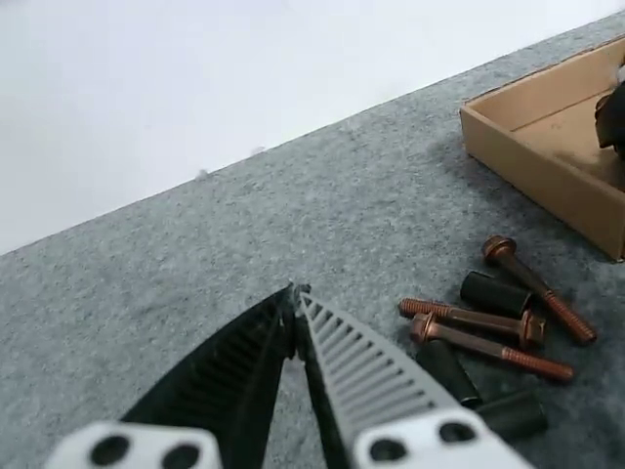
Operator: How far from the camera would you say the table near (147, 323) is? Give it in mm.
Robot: 290 mm
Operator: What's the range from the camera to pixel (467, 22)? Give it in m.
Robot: 0.426 m
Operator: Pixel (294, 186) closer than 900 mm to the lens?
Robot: yes
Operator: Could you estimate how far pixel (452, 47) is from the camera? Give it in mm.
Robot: 437 mm
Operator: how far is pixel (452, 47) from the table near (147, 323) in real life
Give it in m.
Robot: 0.376 m
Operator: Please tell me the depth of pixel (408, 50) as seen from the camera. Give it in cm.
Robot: 42.7 cm
